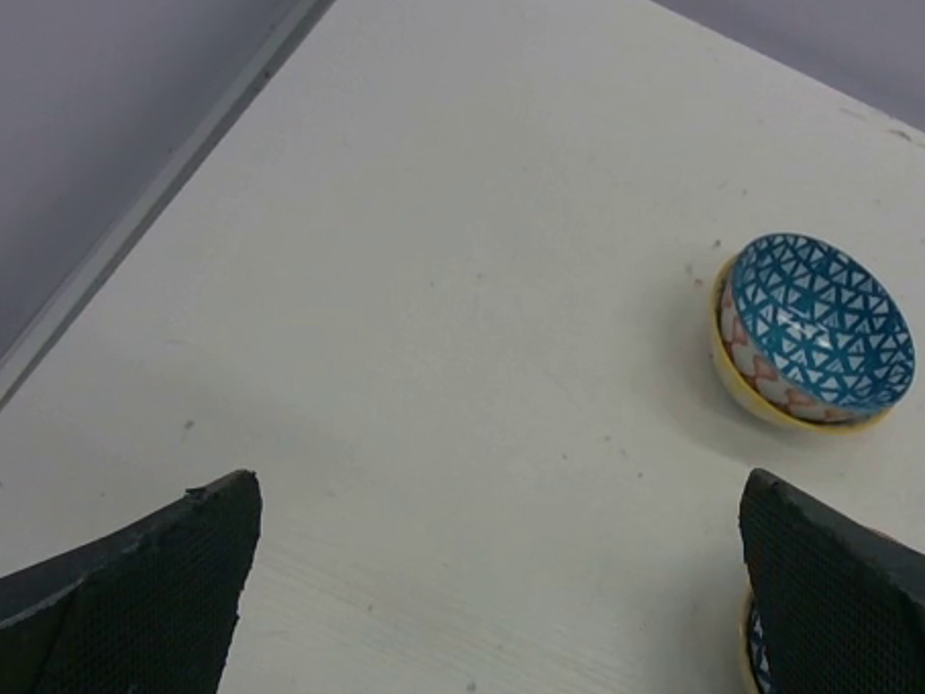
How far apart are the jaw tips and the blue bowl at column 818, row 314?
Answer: About 39 cm straight-line.
